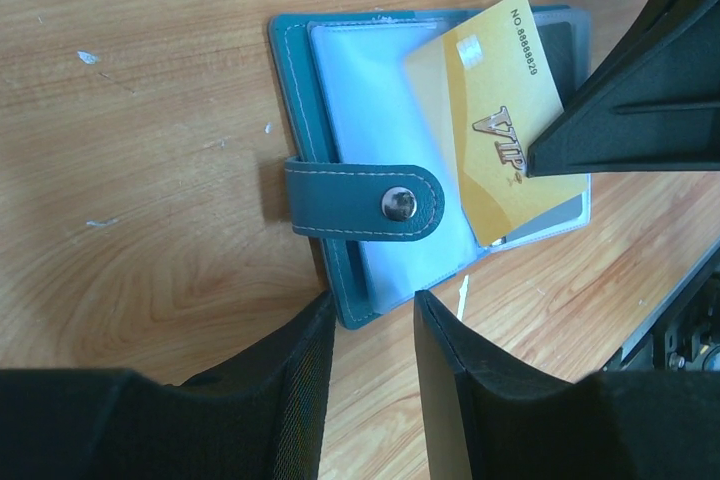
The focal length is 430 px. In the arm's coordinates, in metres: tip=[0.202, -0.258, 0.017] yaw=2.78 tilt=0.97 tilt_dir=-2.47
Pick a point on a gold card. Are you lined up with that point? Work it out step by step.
Gold card: pixel (480, 77)
Where the gripper would land if lowered vertically: (370, 297)
Offset right in the picture ≈ 0.045 m
Offset up in the picture ≈ 0.081 m
Picture right, in the arm's axes = (cos(yaw), sin(yaw)) = (cos(2.78), sin(2.78)) = (-0.935, 0.354)
Picture up, in the arm's axes = (-sin(yaw), cos(yaw)) = (-0.354, -0.935)
Move = offset right × picture right + offset up × picture up = 0.045 × (-0.935, 0.354) + 0.081 × (-0.354, -0.935) = (-0.071, -0.060) m
Goal = tip + move = (0.202, -0.258) + (-0.071, -0.060) = (0.131, -0.318) m
Distance to move = √((-0.071)² + (-0.060)²) = 0.093 m
Lined up (within 0.02 m)? 0.093 ≥ 0.02, so no
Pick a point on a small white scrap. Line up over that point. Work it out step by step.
Small white scrap: pixel (85, 55)
Where the gripper would land if lowered vertically: (370, 297)
Offset right in the picture ≈ -0.080 m
Offset up in the picture ≈ 0.066 m
Picture right, in the arm's axes = (cos(yaw), sin(yaw)) = (cos(2.78), sin(2.78)) = (-0.935, 0.354)
Picture up, in the arm's axes = (-sin(yaw), cos(yaw)) = (-0.354, -0.935)
Move = offset right × picture right + offset up × picture up = -0.080 × (-0.935, 0.354) + 0.066 × (-0.354, -0.935) = (0.051, -0.090) m
Goal = tip + move = (0.202, -0.258) + (0.051, -0.090) = (0.253, -0.348) m
Distance to move = √(0.051² + (-0.090)²) = 0.103 m
Already lined up (within 0.02 m)? 0.103 ≥ 0.02, so no
